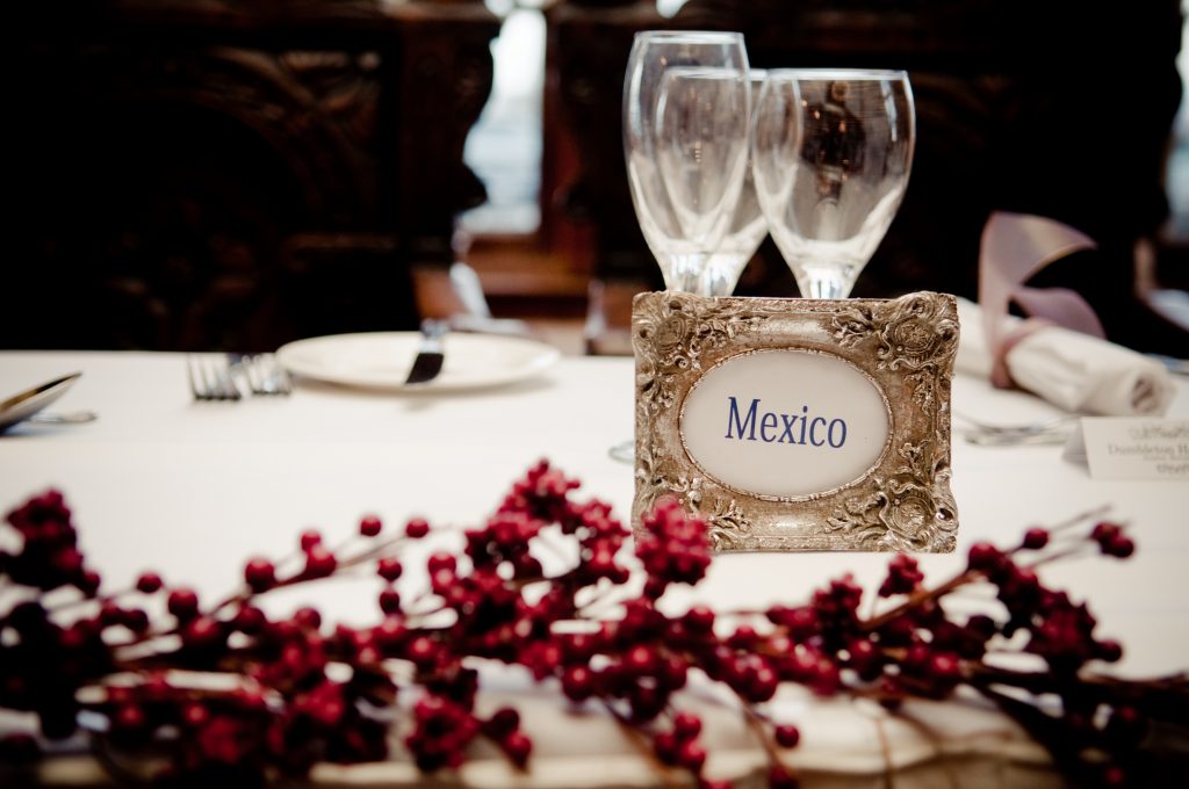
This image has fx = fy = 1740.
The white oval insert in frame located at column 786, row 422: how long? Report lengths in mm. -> Approx. 79mm.
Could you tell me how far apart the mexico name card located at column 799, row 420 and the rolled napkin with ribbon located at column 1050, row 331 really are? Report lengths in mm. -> Approx. 314mm.
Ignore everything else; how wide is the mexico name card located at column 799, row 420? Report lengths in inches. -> Approx. 4.7in.
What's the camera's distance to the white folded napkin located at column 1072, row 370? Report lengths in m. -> Approx. 0.881m.
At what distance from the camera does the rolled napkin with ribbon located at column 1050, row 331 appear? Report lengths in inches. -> Approx. 36.2in.
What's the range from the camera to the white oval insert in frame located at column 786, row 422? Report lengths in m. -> Approx. 0.656m.
